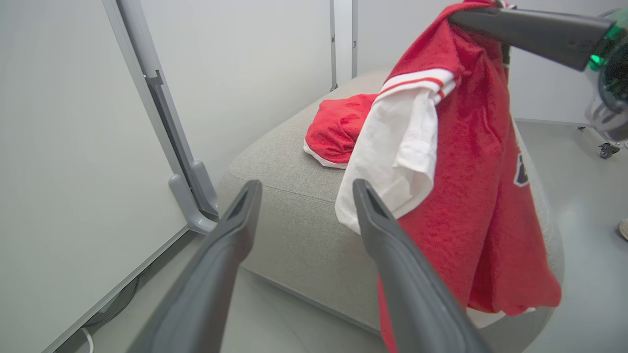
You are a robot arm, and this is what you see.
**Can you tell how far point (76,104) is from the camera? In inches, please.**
17.1 inches

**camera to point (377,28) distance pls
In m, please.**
1.183 metres

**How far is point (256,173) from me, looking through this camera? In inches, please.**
16.9 inches

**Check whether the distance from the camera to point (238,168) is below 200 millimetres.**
No

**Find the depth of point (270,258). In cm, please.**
44.3 centimetres

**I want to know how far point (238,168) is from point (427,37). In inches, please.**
15.1 inches

